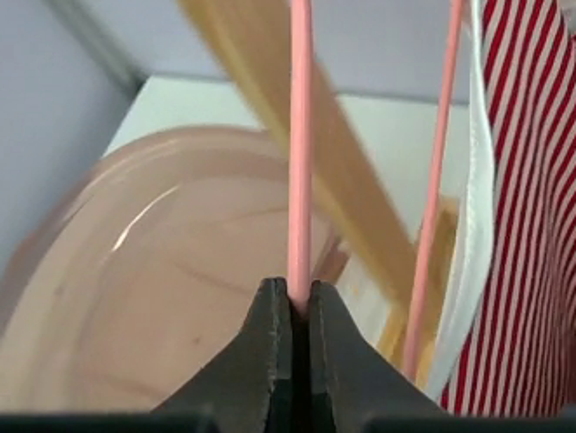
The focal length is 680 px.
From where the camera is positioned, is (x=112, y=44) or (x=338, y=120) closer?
(x=338, y=120)

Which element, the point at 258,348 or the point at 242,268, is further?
the point at 242,268

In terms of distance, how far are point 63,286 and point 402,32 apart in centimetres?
48.9

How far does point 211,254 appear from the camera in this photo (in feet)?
2.66

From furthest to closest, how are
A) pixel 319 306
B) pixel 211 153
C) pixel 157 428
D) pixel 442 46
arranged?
pixel 211 153 → pixel 442 46 → pixel 319 306 → pixel 157 428

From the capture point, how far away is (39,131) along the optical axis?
3.008 ft

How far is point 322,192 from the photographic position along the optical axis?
408 millimetres

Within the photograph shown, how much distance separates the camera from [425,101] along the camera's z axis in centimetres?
81.8

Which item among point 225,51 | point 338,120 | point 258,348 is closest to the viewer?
point 258,348

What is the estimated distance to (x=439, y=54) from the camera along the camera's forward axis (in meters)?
0.73

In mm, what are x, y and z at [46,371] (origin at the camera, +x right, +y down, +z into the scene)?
(-275, 176, 785)

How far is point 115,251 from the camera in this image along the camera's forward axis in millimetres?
848

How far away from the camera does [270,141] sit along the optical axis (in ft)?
2.43

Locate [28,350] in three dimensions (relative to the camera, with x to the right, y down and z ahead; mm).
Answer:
(-298, 154, 792)

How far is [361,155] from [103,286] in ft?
1.65

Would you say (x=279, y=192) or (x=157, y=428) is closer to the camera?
(x=157, y=428)

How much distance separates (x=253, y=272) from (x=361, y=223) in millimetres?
333

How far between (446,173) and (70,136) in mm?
530

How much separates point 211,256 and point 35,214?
290 mm

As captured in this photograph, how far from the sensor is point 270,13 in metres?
0.31

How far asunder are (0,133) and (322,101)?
62.1cm

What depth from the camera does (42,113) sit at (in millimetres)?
916

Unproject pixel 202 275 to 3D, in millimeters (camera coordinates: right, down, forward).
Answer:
(-99, 69, 801)
